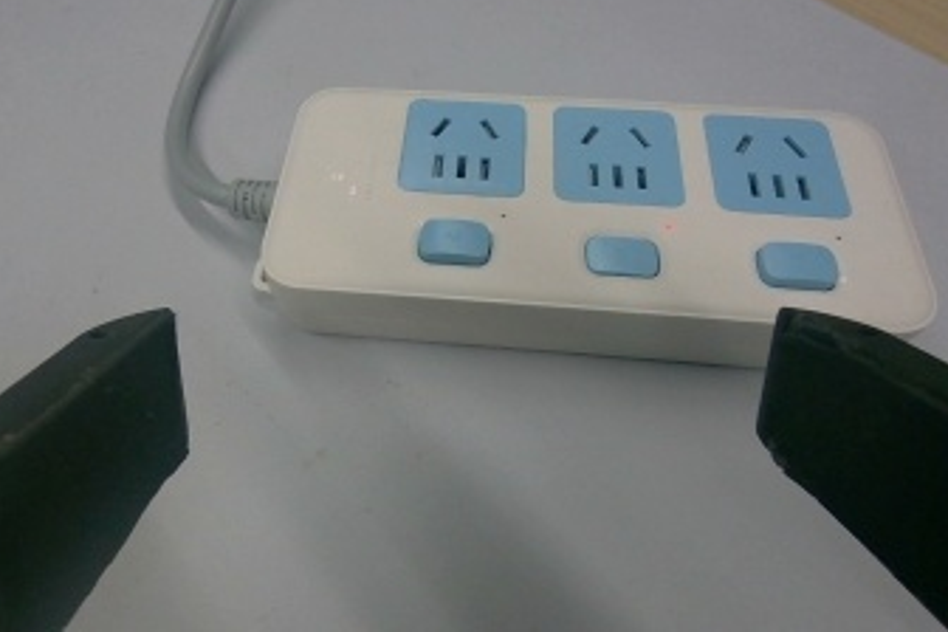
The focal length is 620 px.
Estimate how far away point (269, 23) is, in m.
0.245
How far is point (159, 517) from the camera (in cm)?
15.4
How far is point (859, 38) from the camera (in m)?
0.228
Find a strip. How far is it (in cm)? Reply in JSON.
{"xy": [596, 215], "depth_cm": 15.8}
